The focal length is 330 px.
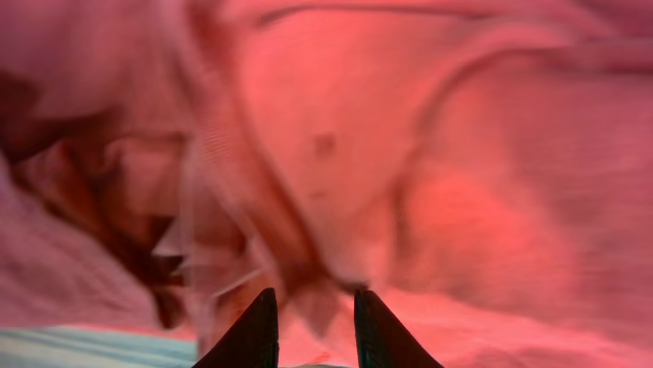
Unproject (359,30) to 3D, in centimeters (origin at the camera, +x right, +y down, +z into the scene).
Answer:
(1.1, -4.6, 10.0)

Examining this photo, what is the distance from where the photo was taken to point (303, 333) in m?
0.13

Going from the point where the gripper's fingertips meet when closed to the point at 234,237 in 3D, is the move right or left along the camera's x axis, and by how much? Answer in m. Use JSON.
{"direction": "left", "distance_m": 0.033}

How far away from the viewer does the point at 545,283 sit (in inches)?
4.25

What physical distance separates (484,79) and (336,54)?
46 mm

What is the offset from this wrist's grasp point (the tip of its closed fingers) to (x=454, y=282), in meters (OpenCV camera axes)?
(0.044, -0.002, 0.015)

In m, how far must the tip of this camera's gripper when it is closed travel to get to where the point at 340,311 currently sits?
0.04

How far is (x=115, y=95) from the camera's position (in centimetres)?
11.5

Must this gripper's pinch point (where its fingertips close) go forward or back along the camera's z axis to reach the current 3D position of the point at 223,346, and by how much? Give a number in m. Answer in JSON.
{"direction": "back", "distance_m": 0.034}

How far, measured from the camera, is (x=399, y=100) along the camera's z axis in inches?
4.12

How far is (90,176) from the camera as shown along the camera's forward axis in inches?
4.44

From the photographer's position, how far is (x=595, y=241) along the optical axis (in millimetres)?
105

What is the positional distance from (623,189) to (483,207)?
42 mm

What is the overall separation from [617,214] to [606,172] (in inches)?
0.56

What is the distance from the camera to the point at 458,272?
0.11m

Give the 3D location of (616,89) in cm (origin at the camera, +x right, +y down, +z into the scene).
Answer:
(8.7, -2.8, 9.7)

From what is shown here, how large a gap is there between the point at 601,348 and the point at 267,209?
4.89 inches

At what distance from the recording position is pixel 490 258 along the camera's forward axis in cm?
10.8

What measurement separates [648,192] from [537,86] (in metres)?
0.05

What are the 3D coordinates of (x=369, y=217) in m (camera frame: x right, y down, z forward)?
(0.016, 0.012, 0.117)

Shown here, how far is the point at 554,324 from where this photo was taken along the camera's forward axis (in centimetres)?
11.0

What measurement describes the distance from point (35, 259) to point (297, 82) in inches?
4.14
